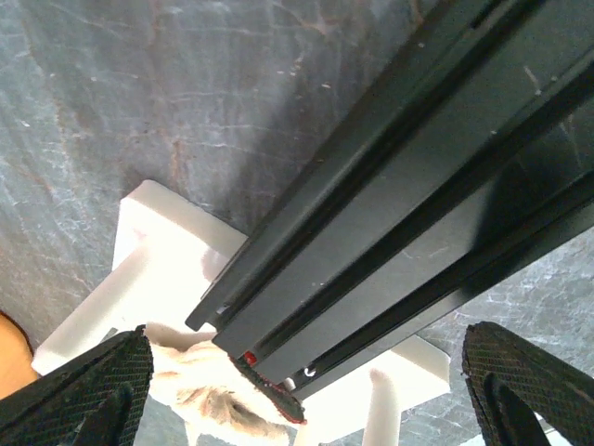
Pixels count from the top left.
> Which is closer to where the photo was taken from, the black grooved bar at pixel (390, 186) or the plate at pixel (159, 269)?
The black grooved bar is nearer the lens.
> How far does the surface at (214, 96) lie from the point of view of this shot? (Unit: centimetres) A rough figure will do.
12 cm from the camera.
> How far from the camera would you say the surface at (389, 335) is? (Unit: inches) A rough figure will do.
Its depth is about 4 in.
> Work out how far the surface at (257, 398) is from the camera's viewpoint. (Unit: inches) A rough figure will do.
Estimated at 8 in.
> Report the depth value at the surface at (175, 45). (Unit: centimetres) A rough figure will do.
It's roughly 11 cm from the lens.
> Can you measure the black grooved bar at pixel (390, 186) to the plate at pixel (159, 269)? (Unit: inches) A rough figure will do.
Around 4 in.
